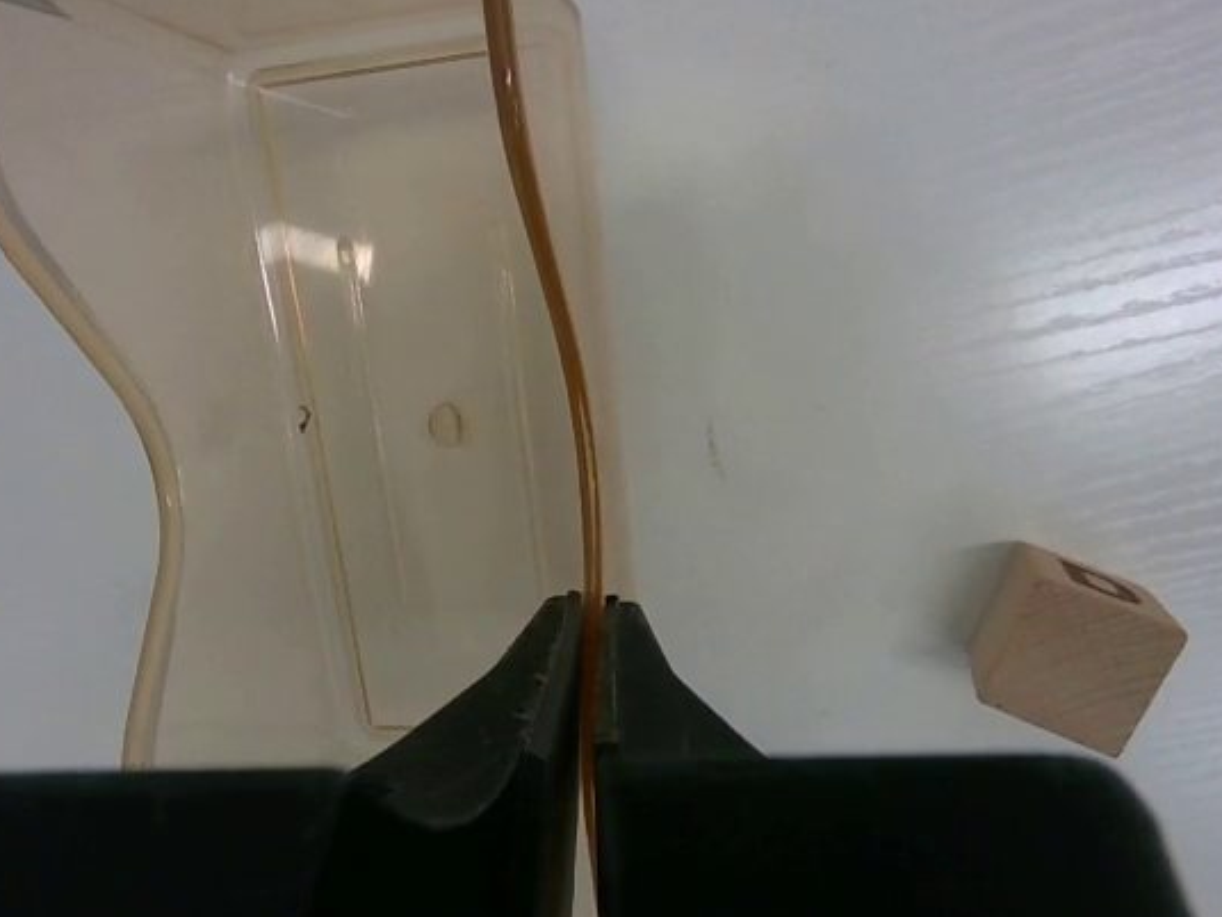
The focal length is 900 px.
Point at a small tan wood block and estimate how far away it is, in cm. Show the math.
Pixel: (1072, 653)
Endpoints: (1037, 725), (1110, 575)
Size in the image = √((1110 − 1037)² + (725 − 575)²) = 167 px
Real size ≈ 3.3 cm
Distance from the camera = focal length × real size / size in the image = 900 × 3.3 / 167 = 17.8 cm
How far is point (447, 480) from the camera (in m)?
0.17
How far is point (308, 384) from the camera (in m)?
0.17
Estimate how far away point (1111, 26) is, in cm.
17.2
